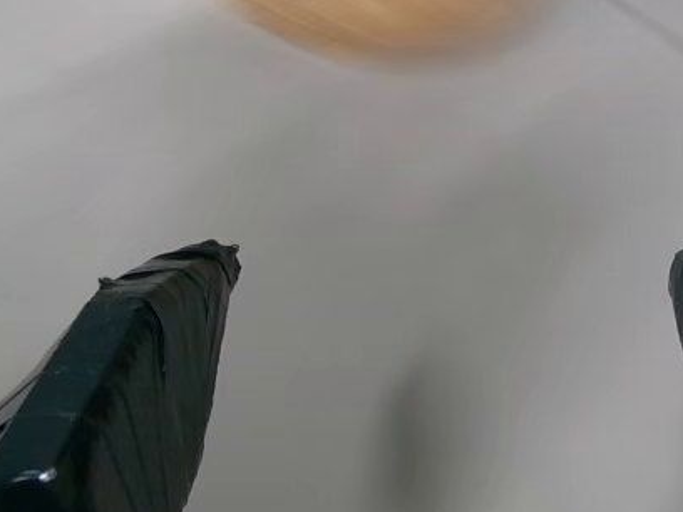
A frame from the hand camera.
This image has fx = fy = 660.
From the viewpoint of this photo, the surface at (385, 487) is 5.7 in away.
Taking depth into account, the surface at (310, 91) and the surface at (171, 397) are 5.8 in apart.
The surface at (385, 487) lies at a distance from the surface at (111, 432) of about 3.6 in.
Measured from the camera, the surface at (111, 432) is 2.5 in away.
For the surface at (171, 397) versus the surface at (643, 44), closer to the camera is the surface at (171, 397).
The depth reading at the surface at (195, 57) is 8.2 in.
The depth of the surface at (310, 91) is 8.2 in.
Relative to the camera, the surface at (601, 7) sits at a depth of 9.2 in.
